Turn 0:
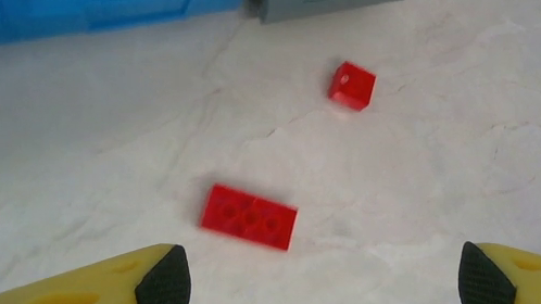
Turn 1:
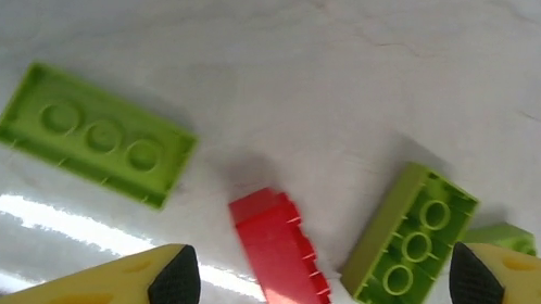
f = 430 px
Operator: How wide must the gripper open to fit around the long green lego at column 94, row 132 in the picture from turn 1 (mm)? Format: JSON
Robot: {"estimate_mm": 32}
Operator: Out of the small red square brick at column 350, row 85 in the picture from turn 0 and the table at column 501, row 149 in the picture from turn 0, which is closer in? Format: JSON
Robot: {"estimate": "small red square brick"}
